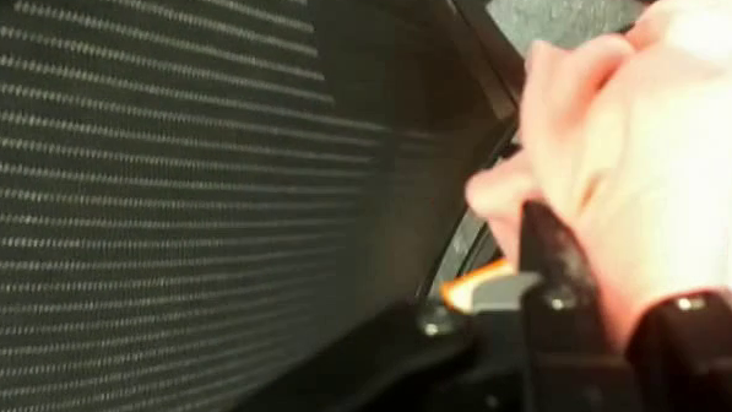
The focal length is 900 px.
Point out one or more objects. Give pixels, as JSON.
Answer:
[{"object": "mesh backrest", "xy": [101, 198]}, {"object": "fabric", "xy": [665, 162]}]

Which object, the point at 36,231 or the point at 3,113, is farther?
the point at 36,231

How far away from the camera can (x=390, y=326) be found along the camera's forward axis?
0.398 feet

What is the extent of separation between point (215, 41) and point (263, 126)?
7.0cm

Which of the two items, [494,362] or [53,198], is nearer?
[494,362]

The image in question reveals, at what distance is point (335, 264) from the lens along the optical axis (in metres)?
0.568

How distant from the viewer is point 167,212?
15.84 inches

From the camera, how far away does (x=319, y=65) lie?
16.72 inches

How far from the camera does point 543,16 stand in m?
1.168

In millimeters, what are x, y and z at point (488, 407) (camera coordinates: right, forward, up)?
(17, 125, -28)

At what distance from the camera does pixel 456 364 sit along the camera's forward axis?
4.69 inches

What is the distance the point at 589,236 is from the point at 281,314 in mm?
357

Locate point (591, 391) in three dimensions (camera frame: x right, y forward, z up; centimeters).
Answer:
(2.5, 10.0, -2.0)

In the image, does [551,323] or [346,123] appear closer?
[551,323]

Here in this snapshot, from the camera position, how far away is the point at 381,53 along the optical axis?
1.487 ft

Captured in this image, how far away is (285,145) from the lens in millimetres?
448

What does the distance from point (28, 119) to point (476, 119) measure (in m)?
0.301

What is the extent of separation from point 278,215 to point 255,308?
62 millimetres
